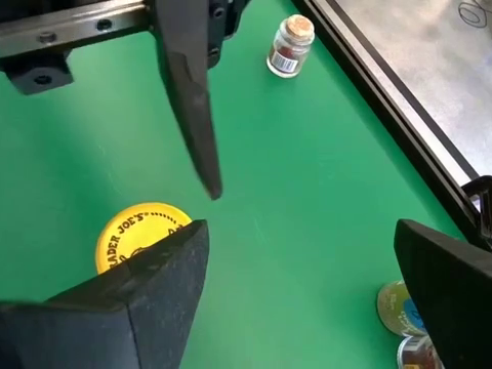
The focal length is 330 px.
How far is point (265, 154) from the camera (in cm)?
33.2
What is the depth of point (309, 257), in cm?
29.4
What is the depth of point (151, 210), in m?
0.163
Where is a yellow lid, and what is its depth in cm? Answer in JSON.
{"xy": [142, 233], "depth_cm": 15.8}
